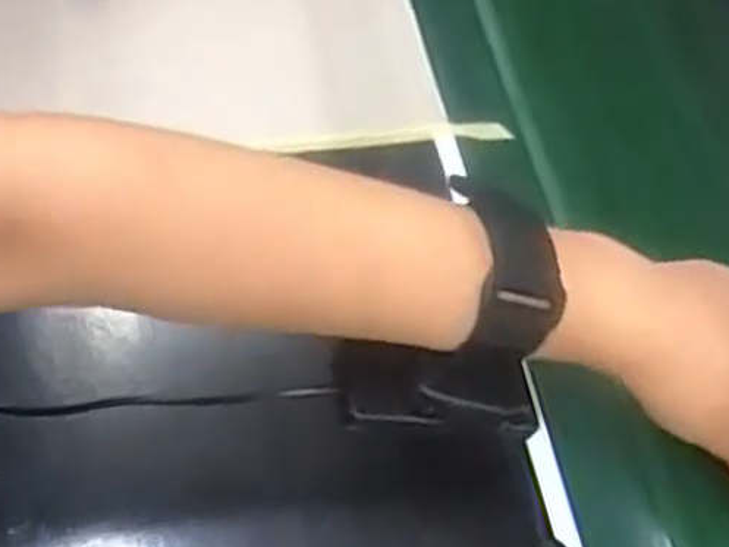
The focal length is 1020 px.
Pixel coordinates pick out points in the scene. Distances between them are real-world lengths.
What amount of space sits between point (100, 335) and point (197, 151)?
165mm

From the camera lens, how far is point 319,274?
0.323m

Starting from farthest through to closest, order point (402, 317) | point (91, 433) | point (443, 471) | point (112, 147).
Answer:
point (443, 471) > point (91, 433) > point (402, 317) > point (112, 147)

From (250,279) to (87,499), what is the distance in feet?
0.600

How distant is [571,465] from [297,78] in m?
0.346

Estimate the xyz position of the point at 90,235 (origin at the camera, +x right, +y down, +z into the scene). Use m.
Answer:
(-0.080, -0.011, 0.293)

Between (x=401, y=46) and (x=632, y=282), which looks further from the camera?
(x=401, y=46)

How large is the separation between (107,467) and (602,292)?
8.90 inches

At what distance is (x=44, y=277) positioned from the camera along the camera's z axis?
295 mm

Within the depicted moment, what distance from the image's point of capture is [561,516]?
0.412m

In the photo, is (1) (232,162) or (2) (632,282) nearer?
(1) (232,162)

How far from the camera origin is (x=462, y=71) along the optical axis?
69.9 cm

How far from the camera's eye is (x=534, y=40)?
0.744 metres

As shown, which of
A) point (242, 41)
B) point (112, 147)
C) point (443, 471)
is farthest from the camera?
point (242, 41)

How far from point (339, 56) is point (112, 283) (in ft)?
1.296

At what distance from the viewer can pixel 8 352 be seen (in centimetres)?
43.7

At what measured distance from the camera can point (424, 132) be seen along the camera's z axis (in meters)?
0.529

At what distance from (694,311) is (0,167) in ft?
0.764

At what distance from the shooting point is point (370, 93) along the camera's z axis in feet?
2.230

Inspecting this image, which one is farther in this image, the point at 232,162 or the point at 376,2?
the point at 376,2

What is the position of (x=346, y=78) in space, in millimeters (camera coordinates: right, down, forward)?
(-12, -130, 678)

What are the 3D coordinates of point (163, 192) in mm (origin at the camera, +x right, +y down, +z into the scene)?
(-60, -24, 301)

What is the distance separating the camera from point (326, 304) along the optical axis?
331 mm
